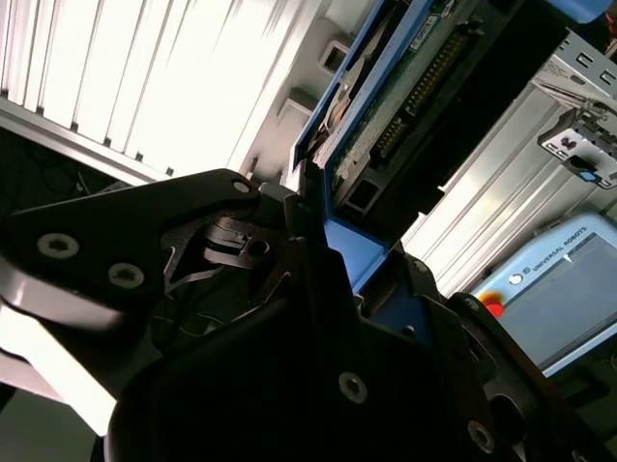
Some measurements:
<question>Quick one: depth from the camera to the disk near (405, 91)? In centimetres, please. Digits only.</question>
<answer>11.7</answer>
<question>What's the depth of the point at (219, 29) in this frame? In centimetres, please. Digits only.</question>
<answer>39.4</answer>
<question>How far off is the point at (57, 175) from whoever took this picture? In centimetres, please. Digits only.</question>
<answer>138.0</answer>
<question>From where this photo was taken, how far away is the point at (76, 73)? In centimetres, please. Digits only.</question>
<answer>41.8</answer>
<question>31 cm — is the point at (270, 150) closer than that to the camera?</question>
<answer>no</answer>
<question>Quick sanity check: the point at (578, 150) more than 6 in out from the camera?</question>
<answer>yes</answer>
